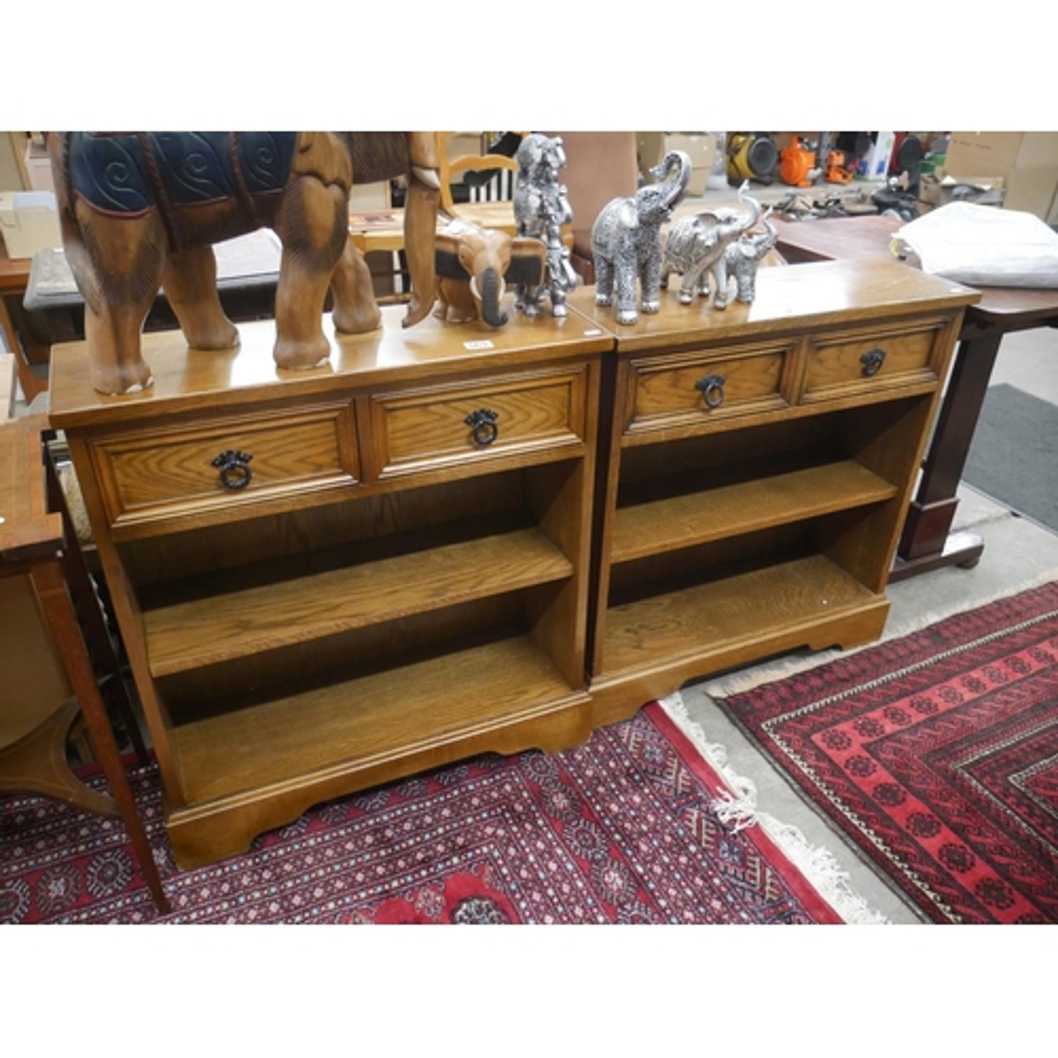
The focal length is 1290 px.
| the small silver elephant figurine at (x=544, y=219) distance from viewpoint (feet) | 7.3 |
| viewer distance to point (x=475, y=276) (feet) | 7.0 |
| true distance point (x=475, y=276) to the small silver elephant figurine at (x=544, y=219) (feet) | 0.6 |
| point (x=511, y=872) to point (x=494, y=390) straight line (feet) | 2.9 |
| point (x=511, y=872) range from camera (feet) | 7.8 |
| camera range to point (x=494, y=390) (feet) | 7.1 |
| viewer distance to point (x=591, y=515) (feet) | 7.8 |
